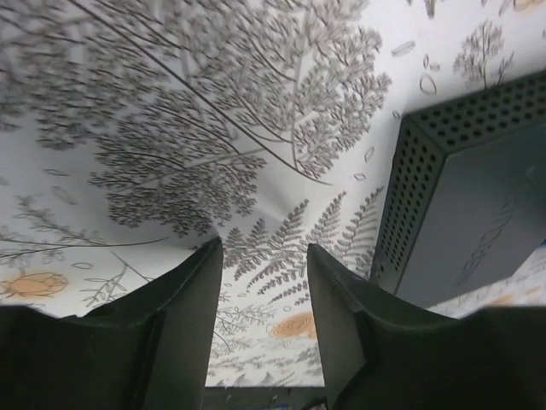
- distance camera the spot at pixel x=231, y=185
- about 4.9 inches
- What is the distance between the spot at pixel x=241, y=61 and the spot at pixel x=264, y=35, measured point to point?
- about 0.4 inches
- Is distance camera to the spot at pixel x=264, y=35 smaller than 5 inches?
- yep
- How far does the camera sit from the spot at pixel x=84, y=59?
- about 3.2 inches
